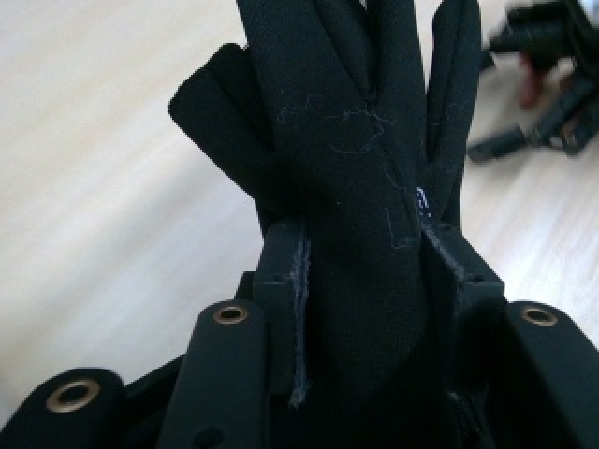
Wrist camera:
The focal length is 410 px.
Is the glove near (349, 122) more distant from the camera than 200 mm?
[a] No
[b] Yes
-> [a]
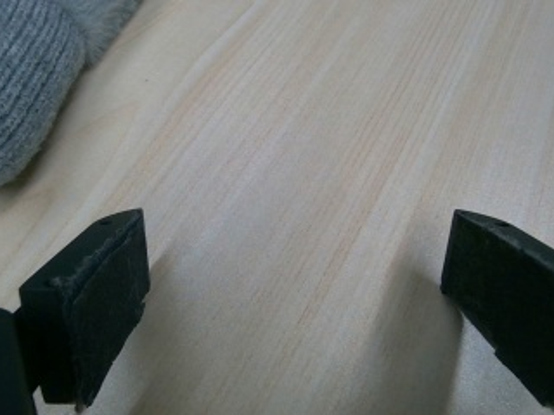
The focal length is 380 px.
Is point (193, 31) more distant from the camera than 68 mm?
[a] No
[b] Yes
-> [b]
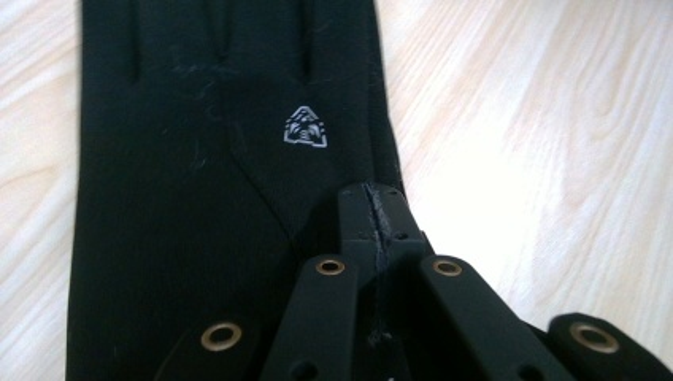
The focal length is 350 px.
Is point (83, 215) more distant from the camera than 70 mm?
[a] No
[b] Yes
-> [b]
